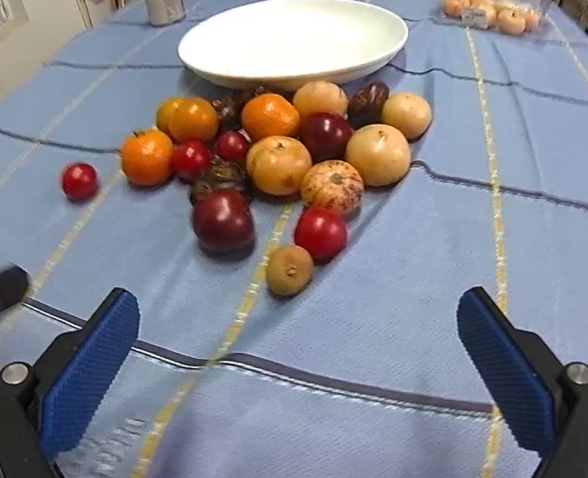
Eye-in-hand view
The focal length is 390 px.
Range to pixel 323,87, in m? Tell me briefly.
Looking through the camera, pixel 323,87 is about 0.289 metres away.
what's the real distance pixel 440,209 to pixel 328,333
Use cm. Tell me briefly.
The distance from pixel 440,209 to pixel 328,333 is 12.0 centimetres.
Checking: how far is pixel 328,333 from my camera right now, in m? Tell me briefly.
Pixel 328,333 appears at a camera distance of 0.205 metres.
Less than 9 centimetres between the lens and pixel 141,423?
nope
